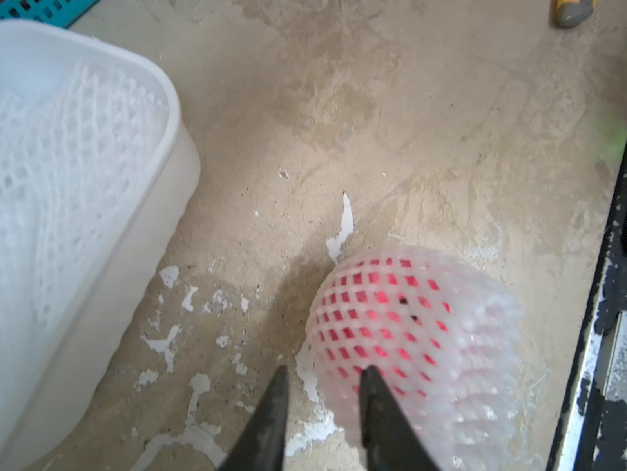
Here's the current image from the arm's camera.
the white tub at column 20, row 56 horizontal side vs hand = left
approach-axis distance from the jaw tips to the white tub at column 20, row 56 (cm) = 14.7
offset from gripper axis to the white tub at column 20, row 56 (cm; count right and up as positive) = (-20.6, 10.7)
